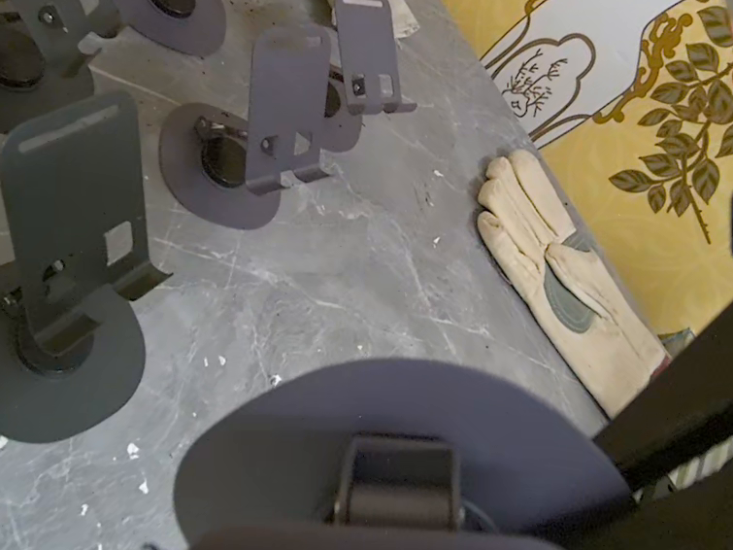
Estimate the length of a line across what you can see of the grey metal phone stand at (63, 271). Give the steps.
True size ≈ 14.9 cm
Edge pixels: (20, 440), (110, 93)
Apparent size = √((110 − 20)² + (440 − 93)²) = 358 px
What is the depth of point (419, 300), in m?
0.474
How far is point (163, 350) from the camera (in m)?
0.335
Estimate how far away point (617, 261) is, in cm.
75.0
